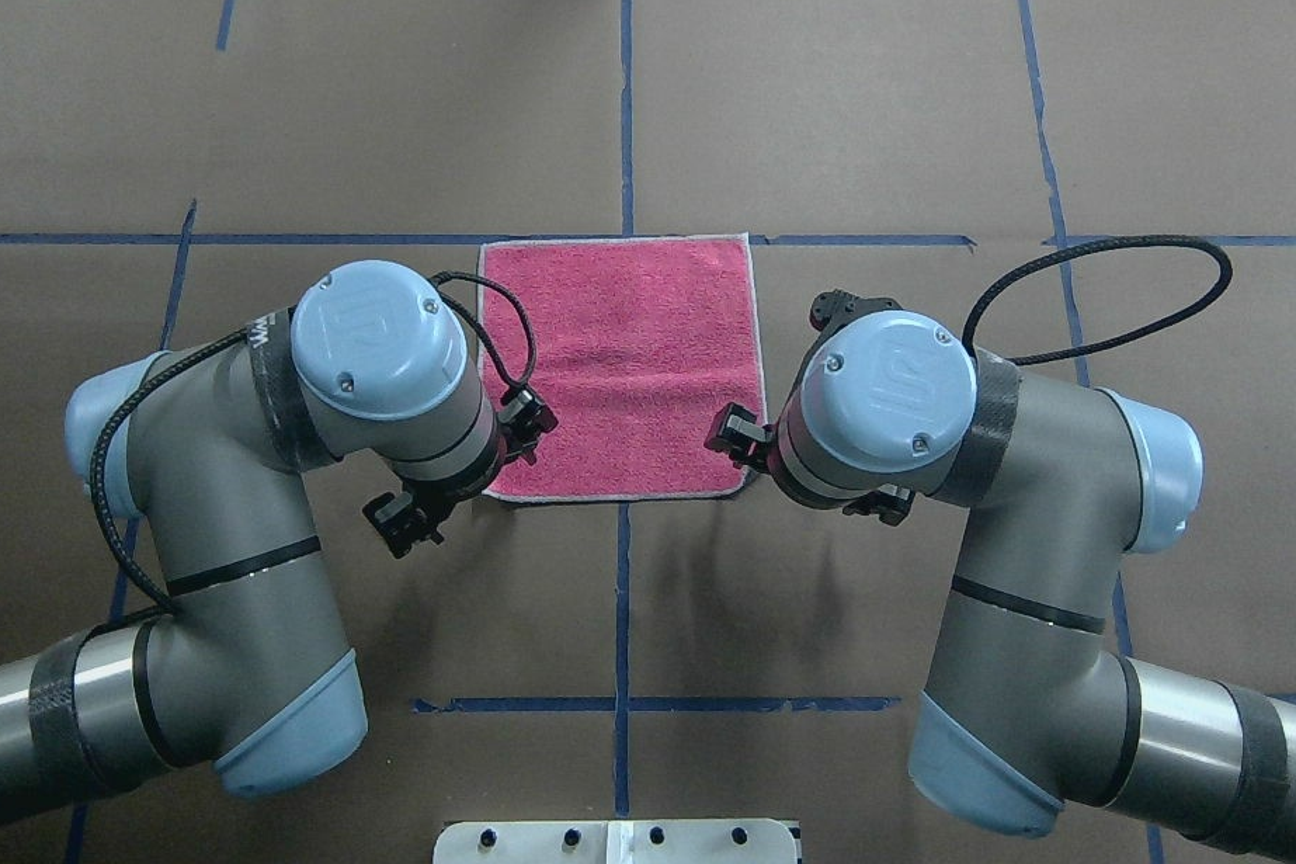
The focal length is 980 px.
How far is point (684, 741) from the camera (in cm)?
74.0
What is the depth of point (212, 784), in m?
0.73
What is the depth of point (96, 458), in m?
0.47
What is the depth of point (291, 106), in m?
0.94
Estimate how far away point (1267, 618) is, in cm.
78.8
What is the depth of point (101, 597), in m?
0.78
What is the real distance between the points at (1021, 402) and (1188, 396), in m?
0.47
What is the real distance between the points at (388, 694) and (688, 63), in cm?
63.7
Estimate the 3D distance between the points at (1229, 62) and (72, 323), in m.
1.12
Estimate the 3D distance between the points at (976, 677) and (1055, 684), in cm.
3.5
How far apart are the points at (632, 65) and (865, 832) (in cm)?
70.7
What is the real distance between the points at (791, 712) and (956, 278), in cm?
40.9
